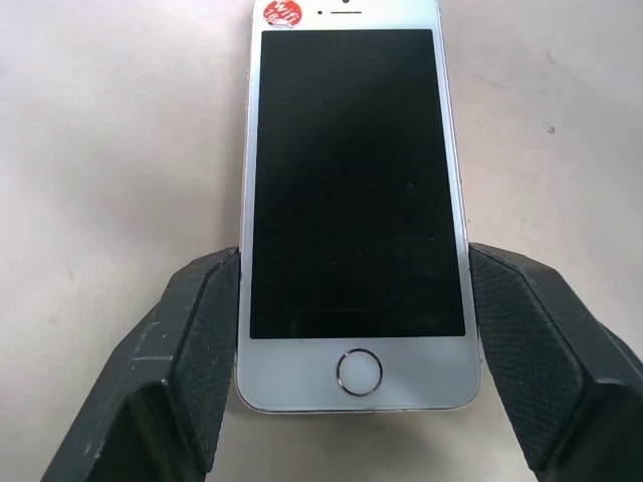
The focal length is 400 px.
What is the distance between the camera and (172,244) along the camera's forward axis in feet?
0.35

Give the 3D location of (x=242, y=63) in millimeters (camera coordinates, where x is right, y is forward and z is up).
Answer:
(-25, 123, 56)

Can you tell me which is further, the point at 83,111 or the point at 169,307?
the point at 83,111

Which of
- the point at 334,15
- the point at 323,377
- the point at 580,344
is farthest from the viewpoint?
the point at 334,15

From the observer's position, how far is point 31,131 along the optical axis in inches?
4.67

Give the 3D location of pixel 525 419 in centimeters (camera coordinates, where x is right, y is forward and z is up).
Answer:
(3.8, 7.2, -3.3)

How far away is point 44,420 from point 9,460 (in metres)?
0.01

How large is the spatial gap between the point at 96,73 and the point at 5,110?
3.0 cm

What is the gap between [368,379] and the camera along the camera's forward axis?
0.295ft

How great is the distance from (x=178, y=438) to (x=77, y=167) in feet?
0.30

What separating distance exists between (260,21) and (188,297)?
92 millimetres

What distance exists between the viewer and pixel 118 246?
107mm

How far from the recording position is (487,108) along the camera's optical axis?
121 mm

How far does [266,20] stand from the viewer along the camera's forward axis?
0.394ft

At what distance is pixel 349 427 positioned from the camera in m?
0.09

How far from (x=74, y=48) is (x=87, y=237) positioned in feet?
0.22

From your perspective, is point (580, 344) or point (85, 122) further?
point (85, 122)

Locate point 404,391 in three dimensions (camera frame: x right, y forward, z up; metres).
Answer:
(0.018, 0.089, -0.034)

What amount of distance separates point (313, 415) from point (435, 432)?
0.03m

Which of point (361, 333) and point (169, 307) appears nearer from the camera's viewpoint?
point (169, 307)

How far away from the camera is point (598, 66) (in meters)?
0.13

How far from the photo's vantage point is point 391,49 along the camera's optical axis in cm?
11.8

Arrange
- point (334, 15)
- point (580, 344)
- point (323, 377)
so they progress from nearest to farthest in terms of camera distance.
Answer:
point (580, 344), point (323, 377), point (334, 15)
